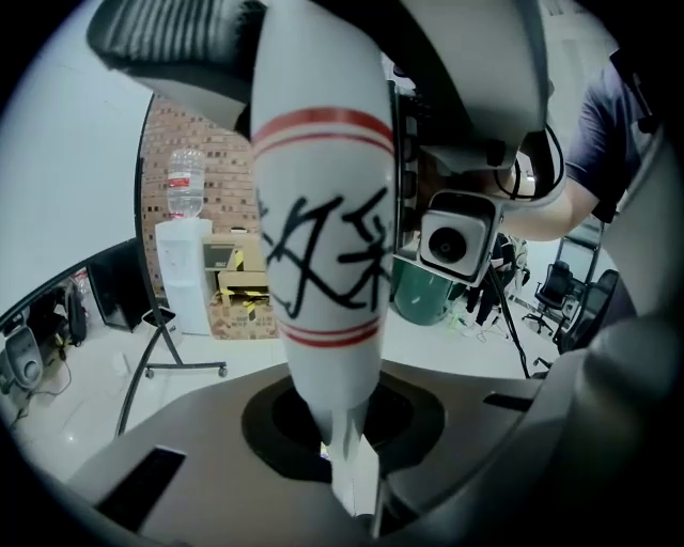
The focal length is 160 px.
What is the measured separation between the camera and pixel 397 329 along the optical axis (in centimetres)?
145.1

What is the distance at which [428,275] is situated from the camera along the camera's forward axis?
1.289 metres

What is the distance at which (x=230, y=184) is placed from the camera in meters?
1.023

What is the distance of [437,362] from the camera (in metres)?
1.061

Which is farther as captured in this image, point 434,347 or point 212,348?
point 434,347

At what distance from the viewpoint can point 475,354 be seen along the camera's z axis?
1132 millimetres

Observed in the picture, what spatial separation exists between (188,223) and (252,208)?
507 mm

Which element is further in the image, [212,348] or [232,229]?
[232,229]

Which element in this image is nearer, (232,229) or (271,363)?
(271,363)

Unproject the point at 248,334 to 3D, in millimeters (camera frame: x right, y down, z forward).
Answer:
(-650, 509, 1056)

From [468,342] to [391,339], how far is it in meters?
0.887

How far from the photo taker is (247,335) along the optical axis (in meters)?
1.056

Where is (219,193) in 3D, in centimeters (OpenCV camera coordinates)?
(-89.4, -55.9, 101.7)

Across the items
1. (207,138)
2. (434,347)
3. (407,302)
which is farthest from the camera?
(407,302)

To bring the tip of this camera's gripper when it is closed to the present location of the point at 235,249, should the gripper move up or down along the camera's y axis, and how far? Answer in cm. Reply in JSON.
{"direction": "up", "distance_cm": 16.1}

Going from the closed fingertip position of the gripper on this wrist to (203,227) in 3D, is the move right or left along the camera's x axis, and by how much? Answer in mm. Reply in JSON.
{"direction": "left", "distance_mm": 878}

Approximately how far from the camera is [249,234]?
1075mm

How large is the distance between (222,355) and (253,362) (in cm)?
22.9

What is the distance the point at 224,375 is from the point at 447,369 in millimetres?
1562

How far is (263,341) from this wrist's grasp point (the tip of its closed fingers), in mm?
1238

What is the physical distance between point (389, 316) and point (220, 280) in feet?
5.175

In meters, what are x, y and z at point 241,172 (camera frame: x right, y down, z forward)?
(-0.724, -0.717, 1.021)

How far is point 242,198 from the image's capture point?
1.092 metres

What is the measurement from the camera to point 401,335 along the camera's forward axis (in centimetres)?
136.0

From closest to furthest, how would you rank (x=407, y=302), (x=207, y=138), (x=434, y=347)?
(x=207, y=138), (x=434, y=347), (x=407, y=302)

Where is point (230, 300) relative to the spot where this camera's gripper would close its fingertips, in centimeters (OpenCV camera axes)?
(-69.9, 17.1, 82.2)

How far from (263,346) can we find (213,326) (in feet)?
1.281
